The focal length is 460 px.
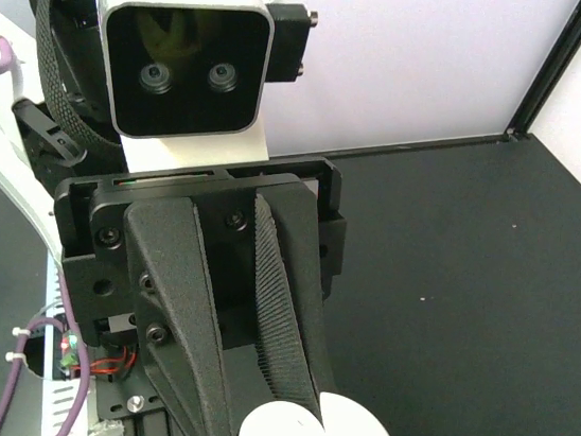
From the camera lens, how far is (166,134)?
0.14 meters

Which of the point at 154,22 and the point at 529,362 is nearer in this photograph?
the point at 154,22

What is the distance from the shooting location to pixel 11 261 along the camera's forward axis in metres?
0.54

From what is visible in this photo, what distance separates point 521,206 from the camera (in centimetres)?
72.4

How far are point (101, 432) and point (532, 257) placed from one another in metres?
0.59

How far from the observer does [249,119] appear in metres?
0.14

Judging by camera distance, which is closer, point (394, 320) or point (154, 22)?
point (154, 22)

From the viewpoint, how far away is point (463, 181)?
74.8cm

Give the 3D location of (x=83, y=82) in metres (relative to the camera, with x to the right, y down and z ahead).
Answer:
(-0.082, -0.053, 0.183)

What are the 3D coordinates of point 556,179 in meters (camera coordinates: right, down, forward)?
(0.462, -0.066, 0.783)

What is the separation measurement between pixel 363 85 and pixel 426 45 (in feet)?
0.38

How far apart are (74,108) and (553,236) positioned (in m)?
0.70

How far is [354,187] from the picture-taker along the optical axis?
70.4cm

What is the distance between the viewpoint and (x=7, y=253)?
549 millimetres

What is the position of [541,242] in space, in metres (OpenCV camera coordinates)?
(0.376, 0.037, 0.674)

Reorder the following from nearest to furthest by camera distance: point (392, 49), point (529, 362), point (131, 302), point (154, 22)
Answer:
point (154, 22), point (131, 302), point (529, 362), point (392, 49)

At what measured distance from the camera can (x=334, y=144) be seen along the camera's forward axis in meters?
0.83

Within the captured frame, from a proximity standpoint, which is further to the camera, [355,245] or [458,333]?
[355,245]

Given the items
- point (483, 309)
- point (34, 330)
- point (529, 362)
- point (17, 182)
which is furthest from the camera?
point (483, 309)

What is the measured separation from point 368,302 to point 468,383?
144 millimetres

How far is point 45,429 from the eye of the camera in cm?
42.5

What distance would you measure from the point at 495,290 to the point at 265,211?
1.792 ft

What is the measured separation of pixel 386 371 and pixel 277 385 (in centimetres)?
40.8
